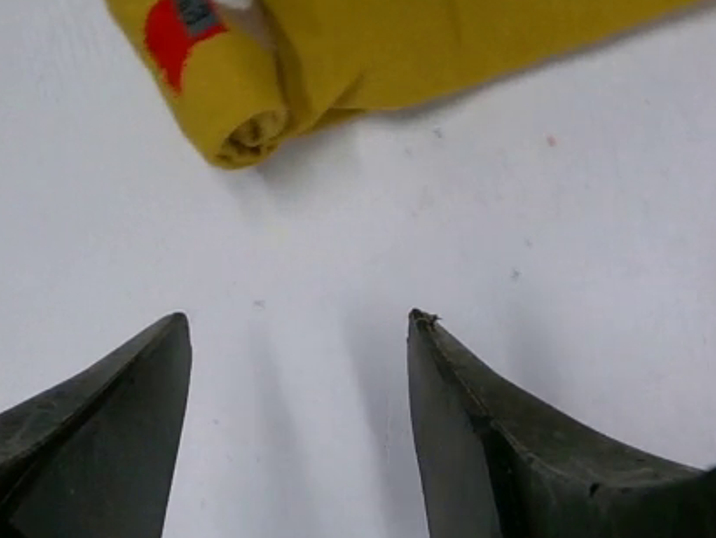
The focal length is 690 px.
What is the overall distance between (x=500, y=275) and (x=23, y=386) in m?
0.17

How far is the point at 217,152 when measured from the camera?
7.24 inches

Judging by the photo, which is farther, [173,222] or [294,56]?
[173,222]

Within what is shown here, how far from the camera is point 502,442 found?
82 mm

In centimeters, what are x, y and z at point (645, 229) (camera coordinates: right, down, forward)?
(8.0, -1.1, 19.5)

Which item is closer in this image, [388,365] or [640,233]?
[640,233]

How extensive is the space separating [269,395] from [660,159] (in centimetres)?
13.8

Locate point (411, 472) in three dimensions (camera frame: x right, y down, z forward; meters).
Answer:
(0.017, 0.065, 0.224)

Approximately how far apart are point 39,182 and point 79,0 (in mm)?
62

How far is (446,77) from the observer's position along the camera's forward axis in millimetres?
193

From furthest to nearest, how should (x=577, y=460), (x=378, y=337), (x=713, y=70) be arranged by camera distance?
(x=378, y=337) > (x=713, y=70) > (x=577, y=460)

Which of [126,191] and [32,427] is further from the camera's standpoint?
[126,191]

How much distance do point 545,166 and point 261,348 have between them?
0.10 meters

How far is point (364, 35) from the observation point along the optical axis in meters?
0.19

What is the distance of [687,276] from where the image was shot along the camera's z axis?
0.643ft

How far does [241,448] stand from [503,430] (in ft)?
0.54

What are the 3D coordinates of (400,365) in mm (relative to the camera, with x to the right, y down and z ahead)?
(13, 30, 217)

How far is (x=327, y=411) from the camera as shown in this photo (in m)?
0.23

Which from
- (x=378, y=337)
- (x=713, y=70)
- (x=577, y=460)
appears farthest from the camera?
(x=378, y=337)

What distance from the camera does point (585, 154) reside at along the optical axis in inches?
7.65

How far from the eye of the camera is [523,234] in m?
0.20

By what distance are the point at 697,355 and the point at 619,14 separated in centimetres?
9.7

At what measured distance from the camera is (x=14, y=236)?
23.4cm
